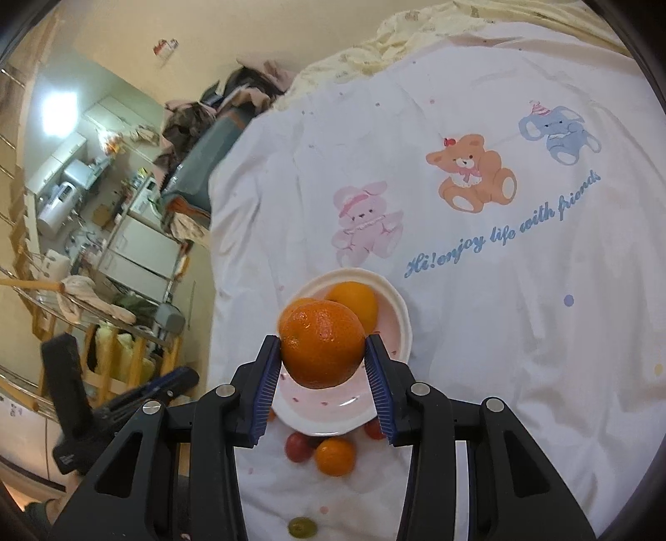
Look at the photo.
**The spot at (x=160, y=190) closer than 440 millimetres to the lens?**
No.

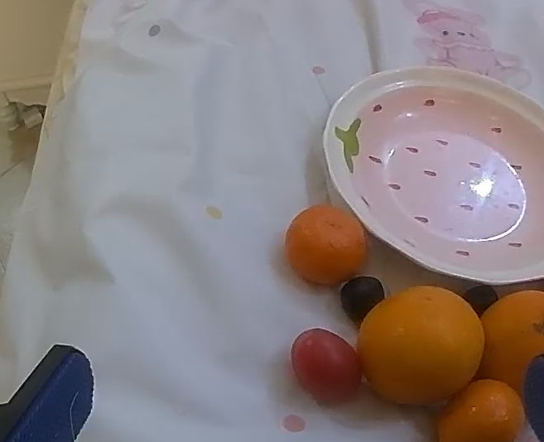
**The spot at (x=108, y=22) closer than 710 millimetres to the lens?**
Yes.

